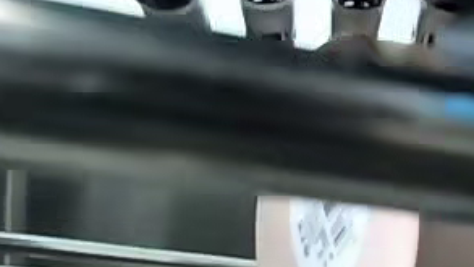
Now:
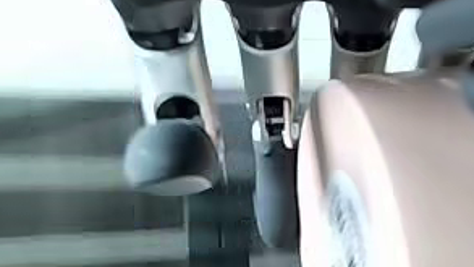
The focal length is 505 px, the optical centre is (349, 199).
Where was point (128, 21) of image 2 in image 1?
on the gripper
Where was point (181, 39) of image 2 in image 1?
on the gripper
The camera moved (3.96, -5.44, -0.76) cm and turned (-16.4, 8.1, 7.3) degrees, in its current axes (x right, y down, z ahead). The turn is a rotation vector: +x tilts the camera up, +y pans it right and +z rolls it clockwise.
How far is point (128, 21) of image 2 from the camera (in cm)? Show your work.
Same point in image 1: it moves with the camera, so can't triangulate
Depth by eye ≈ 10.8 cm
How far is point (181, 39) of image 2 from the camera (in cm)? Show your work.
Same point in image 1: it moves with the camera, so can't triangulate
Depth by eye ≈ 11.9 cm
